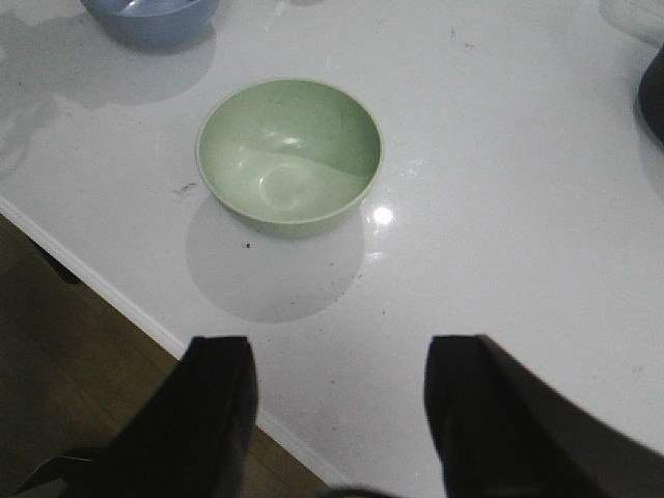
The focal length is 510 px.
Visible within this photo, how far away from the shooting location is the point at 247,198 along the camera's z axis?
392 mm

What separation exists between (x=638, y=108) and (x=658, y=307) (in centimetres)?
20.4

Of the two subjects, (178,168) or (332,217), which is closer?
(332,217)

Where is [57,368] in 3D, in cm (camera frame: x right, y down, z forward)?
(-54.6, 26.5, 103.8)

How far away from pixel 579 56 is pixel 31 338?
1097 mm

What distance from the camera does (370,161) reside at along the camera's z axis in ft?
1.22

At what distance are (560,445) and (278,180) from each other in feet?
1.15

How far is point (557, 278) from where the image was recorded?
1.266 ft

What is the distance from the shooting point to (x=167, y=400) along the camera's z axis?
9.0cm

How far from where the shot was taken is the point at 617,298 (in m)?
0.38

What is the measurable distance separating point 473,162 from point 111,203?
0.979ft

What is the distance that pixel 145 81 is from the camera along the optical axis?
47.0 cm

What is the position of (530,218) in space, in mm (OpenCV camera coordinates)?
(162, -15, 412)

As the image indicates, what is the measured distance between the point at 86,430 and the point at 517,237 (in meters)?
0.92

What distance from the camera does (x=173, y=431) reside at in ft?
0.27

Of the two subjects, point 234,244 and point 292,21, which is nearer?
point 234,244

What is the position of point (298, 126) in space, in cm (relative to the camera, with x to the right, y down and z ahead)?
(-2.4, -9.0, 41.3)

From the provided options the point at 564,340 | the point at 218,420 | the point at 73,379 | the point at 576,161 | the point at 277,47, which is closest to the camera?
the point at 218,420

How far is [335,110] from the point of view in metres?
0.40

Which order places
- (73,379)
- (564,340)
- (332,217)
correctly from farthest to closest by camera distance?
1. (73,379)
2. (564,340)
3. (332,217)

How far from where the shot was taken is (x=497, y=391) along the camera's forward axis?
0.09 metres

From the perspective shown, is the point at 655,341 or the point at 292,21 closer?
the point at 655,341

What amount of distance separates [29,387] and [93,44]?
0.80 m
